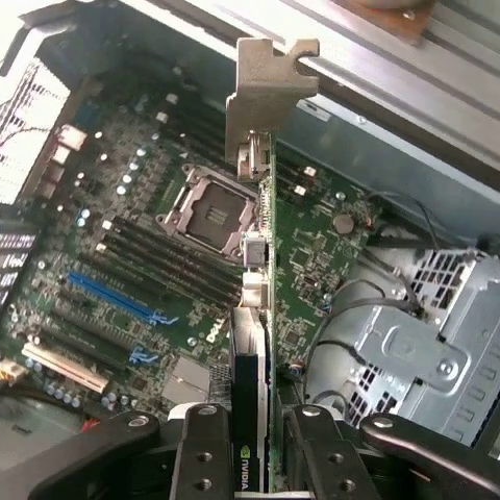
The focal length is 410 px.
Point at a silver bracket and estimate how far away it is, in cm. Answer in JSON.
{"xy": [271, 88], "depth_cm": 11.8}
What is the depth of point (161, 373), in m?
0.403
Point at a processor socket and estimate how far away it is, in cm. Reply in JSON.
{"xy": [210, 214], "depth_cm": 39.9}
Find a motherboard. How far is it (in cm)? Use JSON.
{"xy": [114, 325], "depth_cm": 40.2}
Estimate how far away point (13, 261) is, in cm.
37.0
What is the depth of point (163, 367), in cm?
40.3
